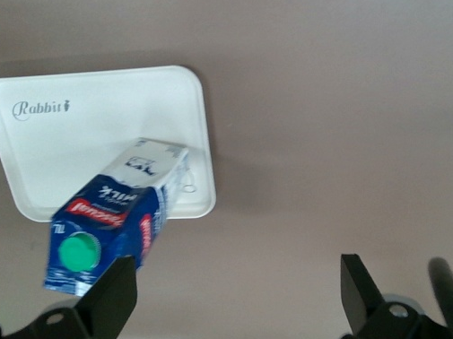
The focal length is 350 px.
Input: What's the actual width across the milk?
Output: about 3.6 inches
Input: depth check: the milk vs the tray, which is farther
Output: the tray
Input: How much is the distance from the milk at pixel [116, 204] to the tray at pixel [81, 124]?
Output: about 7.6 inches
